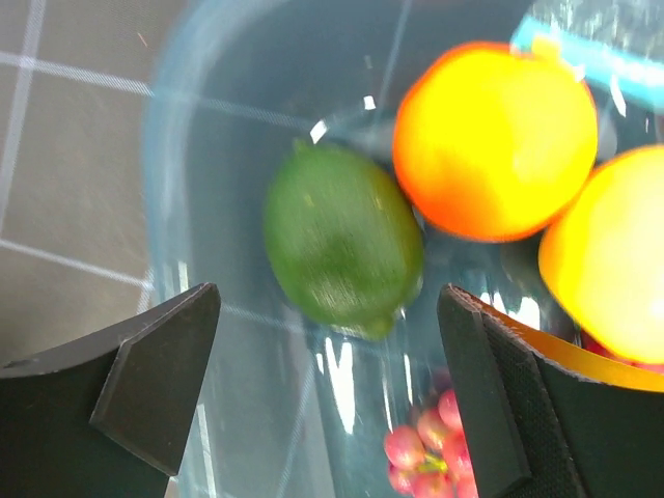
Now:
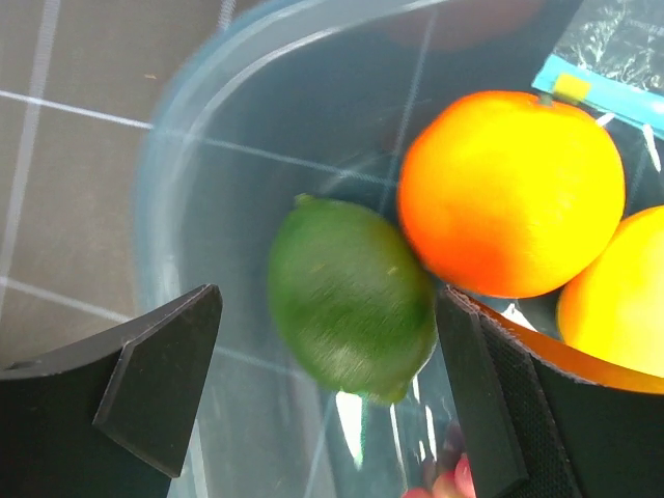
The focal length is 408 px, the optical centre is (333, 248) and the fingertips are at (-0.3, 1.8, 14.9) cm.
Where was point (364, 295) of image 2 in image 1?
[357, 241]
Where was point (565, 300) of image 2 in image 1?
[546, 242]
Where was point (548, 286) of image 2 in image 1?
[530, 229]
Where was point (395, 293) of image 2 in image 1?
[387, 237]
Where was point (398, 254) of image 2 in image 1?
[391, 201]
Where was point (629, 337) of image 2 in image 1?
[604, 278]
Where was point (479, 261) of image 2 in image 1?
[468, 206]
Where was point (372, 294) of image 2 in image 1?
[365, 239]
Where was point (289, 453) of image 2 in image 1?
[283, 408]
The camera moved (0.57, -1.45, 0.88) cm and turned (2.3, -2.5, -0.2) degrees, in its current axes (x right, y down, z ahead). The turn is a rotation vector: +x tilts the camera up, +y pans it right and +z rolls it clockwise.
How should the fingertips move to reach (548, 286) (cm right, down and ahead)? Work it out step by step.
In image 1: (530, 229)
Lens distortion: small
Corrected for the turn = (530, 229) rotated by (-2.3, 2.5, 0.2) degrees = (552, 246)
Disparity in y = 246 - 286 = -40 px
Pixels from centre = 246 - 248 = -2 px
Depth = (focal length · move down - pixels from centre · move ahead) / disparity = (408 · (-1.45) - (-2) · 0.88) / (-40) = (-591.6 - (-1.76)) / (-40) = -589.84 / (-40) = 14.7 cm
Right of the camera = (x - centre x) · depth / focal length = (548 - 333) · 14.7 / 408 = 7.7 cm
Down from the camera = (y - centre y) · depth / focal length = (286 - 248) · 14.7 / 408 = 1.4 cm
Offset = (right, down, depth) - fingertips = (7.7, 1.4, 14.7) - (-0.3, 1.8, 14.9) = (8.0, -0.4, -0.2) cm
Between the fingers? no
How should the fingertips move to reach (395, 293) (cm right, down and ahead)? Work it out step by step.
In image 1: (387, 237)
Lens distortion: small
Corrected for the turn = (387, 237) rotated by (-2.3, 2.5, 0.2) degrees = (405, 254)
Disparity in y = 254 - 293 = -39 px
Pixels from centre = 254 - 248 = 6 px
Depth = (focal length · move down - pixels from centre · move ahead) / disparity = (408 · (-1.45) - 6 · 0.88) / (-39) = (-591.6 - 5.28) / (-39) = -596.88 / (-39) = 15.3 cm
Right of the camera = (x - centre x) · depth / focal length = (395 - 333) · 15.3 / 408 = 2.3 cm
Down from the camera = (y - centre y) · depth / focal length = (293 - 248) · 15.3 / 408 = 1.7 cm
Offset = (right, down, depth) - fingertips = (2.3, 1.7, 15.3) - (-0.3, 1.8, 14.9) = (2.6, -0.1, 0.4) cm
Between the fingers? maybe
